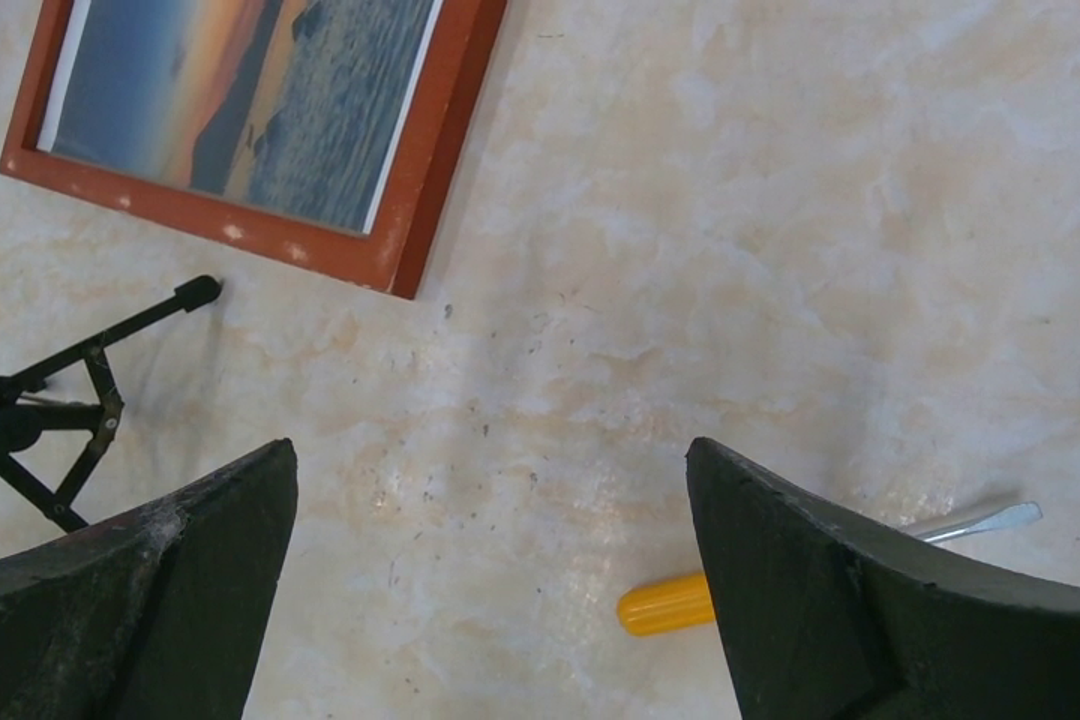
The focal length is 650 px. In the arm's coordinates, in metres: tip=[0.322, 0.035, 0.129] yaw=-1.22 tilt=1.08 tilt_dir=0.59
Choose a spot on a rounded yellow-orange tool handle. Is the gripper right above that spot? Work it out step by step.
Rounded yellow-orange tool handle: pixel (665, 606)
Going straight down, the gripper lands at: (617, 459)
Offset right in the picture ≈ 0.018 m
Offset up in the picture ≈ -0.052 m
Picture right, in the arm's axes = (cos(yaw), sin(yaw)) = (cos(-1.22), sin(-1.22)) = (0.344, -0.939)
Picture up, in the arm's axes = (-sin(yaw), cos(yaw)) = (0.939, 0.344)
Move = offset right × picture right + offset up × picture up = 0.018 × (0.344, -0.939) + (-0.052) × (0.939, 0.344) = (-0.043, -0.035) m
Target = tip + move = (0.322, 0.035) + (-0.043, -0.035) = (0.279, 0.000) m
Distance to move = √((-0.043)² + (-0.035)²) = 0.055 m
Lined up (within 0.02 m)? 0.055 ≥ 0.02, so no
